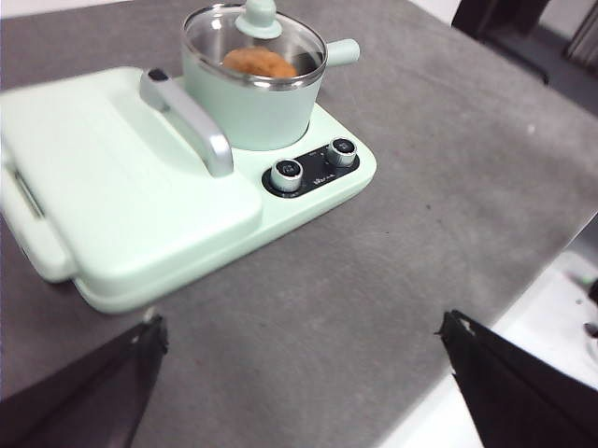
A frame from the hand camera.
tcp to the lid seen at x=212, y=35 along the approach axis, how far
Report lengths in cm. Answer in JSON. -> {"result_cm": 42.1}
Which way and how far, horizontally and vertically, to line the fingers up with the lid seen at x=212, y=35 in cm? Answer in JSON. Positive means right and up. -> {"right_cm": -10.7, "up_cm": 10.3}
